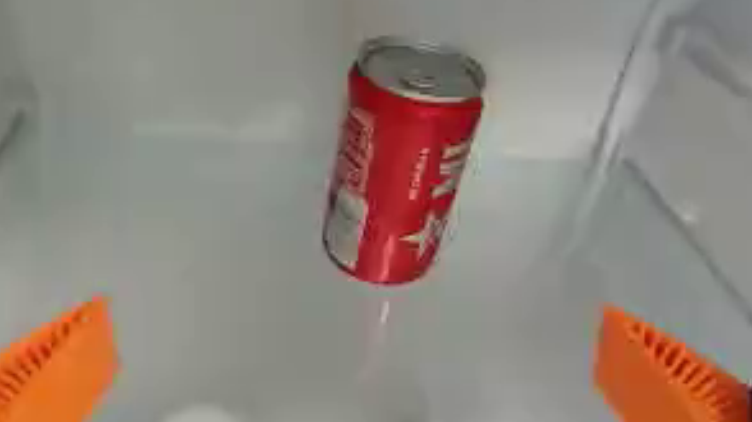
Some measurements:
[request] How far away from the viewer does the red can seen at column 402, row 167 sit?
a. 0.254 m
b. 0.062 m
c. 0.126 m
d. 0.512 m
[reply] a.
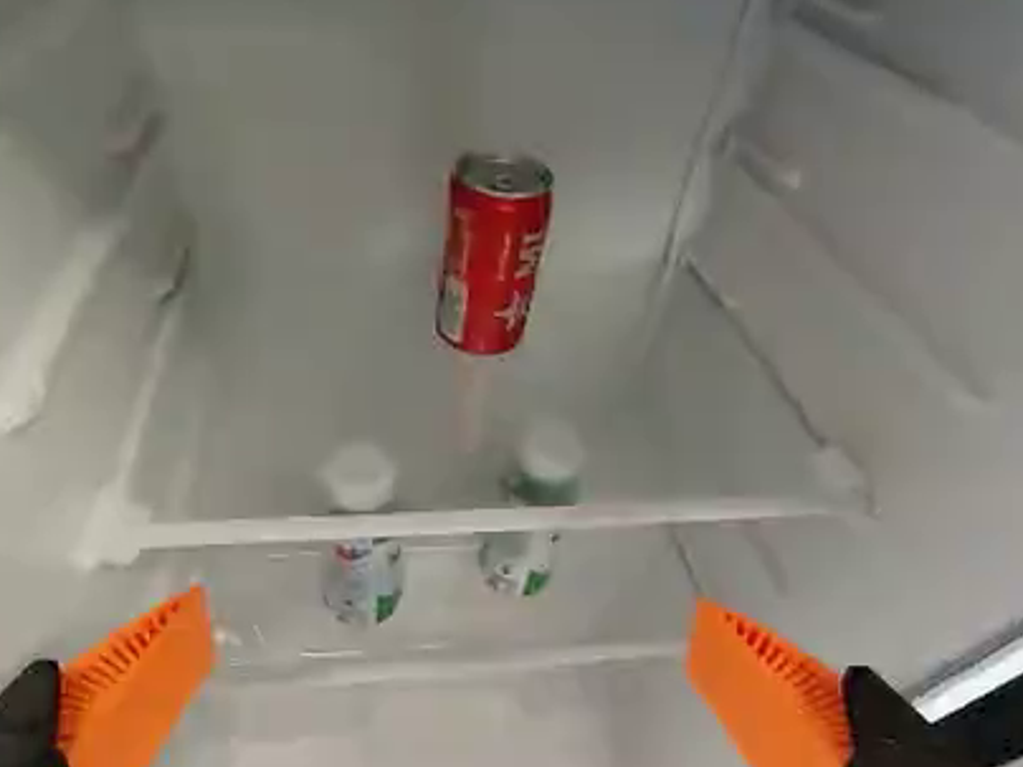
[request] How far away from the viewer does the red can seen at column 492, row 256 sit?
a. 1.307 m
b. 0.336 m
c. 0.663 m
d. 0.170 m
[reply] b.
